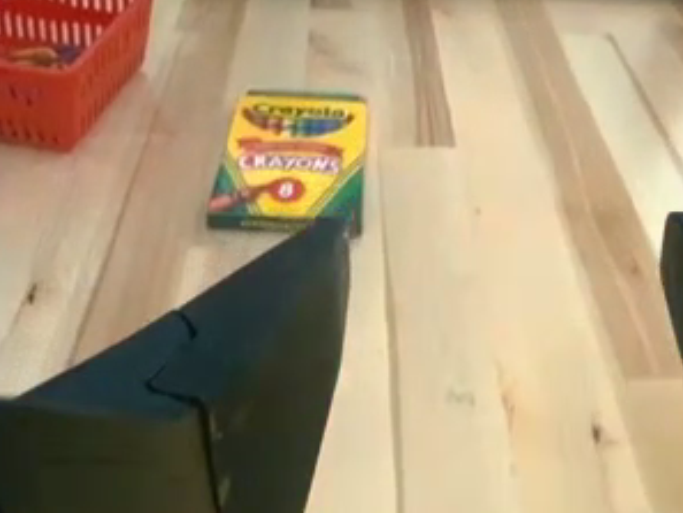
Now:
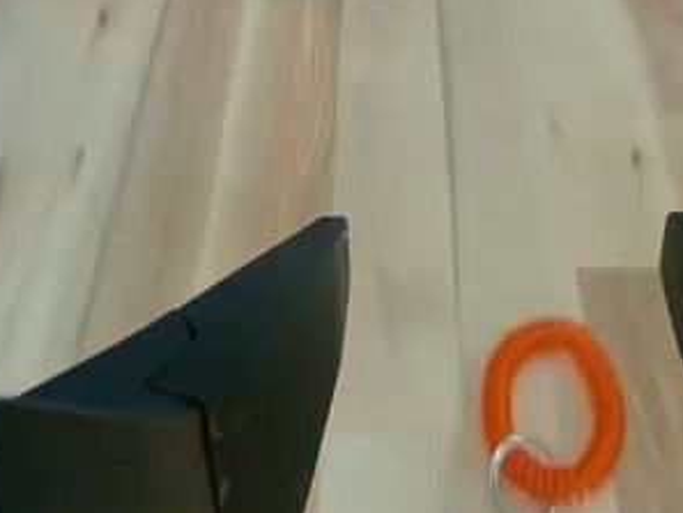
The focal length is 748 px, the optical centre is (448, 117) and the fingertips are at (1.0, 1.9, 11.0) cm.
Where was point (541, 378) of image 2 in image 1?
out of view
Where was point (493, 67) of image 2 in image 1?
[441, 331]
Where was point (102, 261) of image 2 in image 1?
out of view
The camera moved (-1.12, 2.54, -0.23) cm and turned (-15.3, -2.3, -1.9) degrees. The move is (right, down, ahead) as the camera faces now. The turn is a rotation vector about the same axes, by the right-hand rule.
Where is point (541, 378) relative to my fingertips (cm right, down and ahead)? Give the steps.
Match in image 1: out of view, so can't triangulate
Depth ≈ 24.0 cm
Right of the camera = (x − centre x) × depth ÷ focal length = (541 − 448) × 24.0 ÷ 748 = 3.0 cm
Down from the camera = (y − centre y) × depth ÷ focal length = (378 − 117) × 24.0 ÷ 748 = 8.4 cm
From the fingertips = (right, down, depth) − fingertips = (3.0, 8.4, 24.0) − (1.0, 1.9, 11.0) = (2.0, 6.5, 13.0) cm
Between the fingers? no
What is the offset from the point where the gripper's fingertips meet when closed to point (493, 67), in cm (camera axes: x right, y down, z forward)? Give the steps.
Match in image 1: (441, 331)
Lens distortion: small
With the camera's turn undone = (441, 331) rotated by (15.3, 2.3, 1.9) degrees = (467, 126)
Parallax in y = 126 − 67 = 59 px
Pixels from centre = 126 − 117 = 9 px
Depth = (focal length × move down − pixels from centre × move ahead) ÷ parallax = (748 × 2.54 − 9 × (-0.23)) ÷ 59 = (1899.92 − (-2.07)) ÷ 59 = 1901.99 ÷ 59 = 32.2 cm
Right of the camera = (x − centre x) × depth ÷ focal length = (493 − 448) × 32.2 ÷ 748 = 1.9 cm
Down from the camera = (y − centre y) × depth ÷ focal length = (67 − 117) × 32.2 ÷ 748 = -2.2 cm
From the fingertips = (right, down, depth) − fingertips = (1.9, -2.2, 32.2) − (1.0, 1.9, 11.0) = (0.9, -4.1, 21.2) cm
Between the fingers? no
